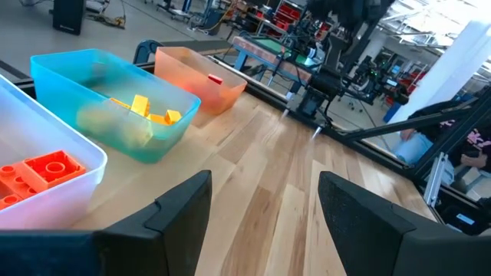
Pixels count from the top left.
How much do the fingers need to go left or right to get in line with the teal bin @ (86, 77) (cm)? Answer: left 26.2 cm
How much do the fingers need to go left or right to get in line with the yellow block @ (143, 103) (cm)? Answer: left 16.2 cm
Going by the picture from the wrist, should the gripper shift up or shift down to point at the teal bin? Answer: up
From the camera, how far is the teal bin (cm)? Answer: 38.5 cm
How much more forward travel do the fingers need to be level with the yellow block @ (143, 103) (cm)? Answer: 26.2 cm
